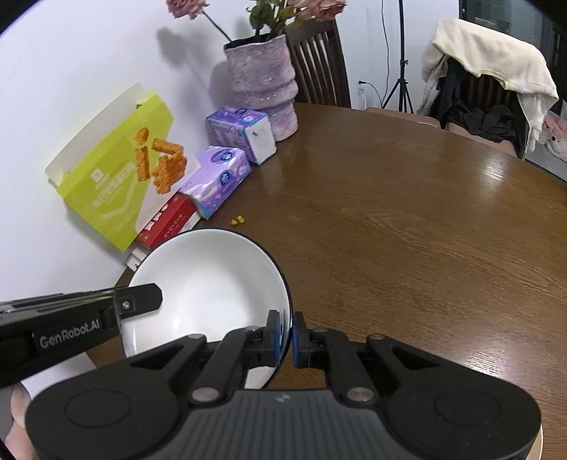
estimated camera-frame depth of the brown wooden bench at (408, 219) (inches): 15.4
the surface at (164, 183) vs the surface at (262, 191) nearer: surface at (164, 183)
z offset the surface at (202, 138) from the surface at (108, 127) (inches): 8.7
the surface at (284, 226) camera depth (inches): 16.8
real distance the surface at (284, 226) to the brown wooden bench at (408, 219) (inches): 8.0
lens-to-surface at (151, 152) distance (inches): 13.8
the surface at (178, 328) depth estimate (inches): 6.4
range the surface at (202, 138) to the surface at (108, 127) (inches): 9.7
